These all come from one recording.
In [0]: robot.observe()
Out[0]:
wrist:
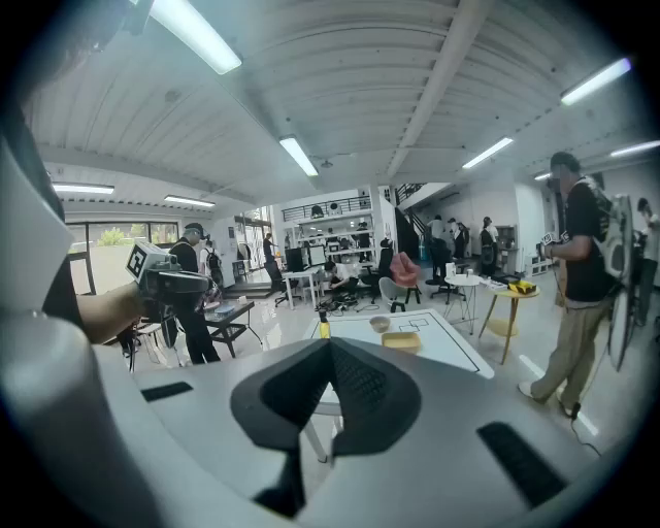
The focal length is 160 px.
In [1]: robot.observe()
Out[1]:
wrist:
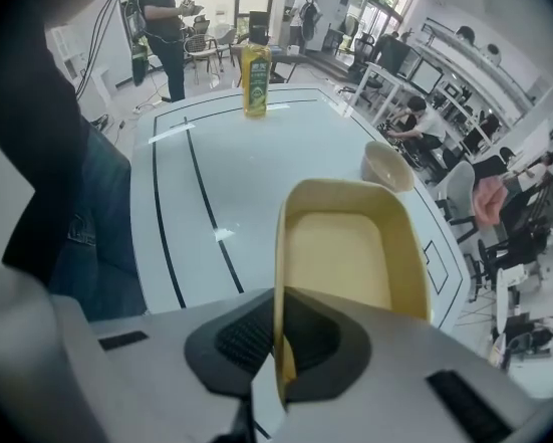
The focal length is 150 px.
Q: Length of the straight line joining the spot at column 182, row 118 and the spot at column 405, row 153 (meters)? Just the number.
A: 2.43
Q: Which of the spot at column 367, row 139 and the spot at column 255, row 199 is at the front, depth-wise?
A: spot at column 255, row 199
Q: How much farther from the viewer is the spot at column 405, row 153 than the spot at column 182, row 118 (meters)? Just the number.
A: 1.26
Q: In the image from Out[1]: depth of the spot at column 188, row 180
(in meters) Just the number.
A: 0.22
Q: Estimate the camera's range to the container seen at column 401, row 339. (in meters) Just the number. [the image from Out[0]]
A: 0.65
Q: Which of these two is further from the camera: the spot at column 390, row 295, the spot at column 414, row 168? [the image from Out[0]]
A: spot at column 414, row 168
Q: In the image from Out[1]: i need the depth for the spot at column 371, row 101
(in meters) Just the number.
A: 1.99
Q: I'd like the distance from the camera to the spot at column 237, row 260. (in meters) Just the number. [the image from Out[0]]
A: 5.14
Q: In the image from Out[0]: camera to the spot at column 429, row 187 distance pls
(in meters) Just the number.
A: 4.66
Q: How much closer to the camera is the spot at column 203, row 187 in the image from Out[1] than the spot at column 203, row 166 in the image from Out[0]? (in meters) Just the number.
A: 1.75
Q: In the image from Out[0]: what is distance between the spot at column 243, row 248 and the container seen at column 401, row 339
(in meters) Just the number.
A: 5.69
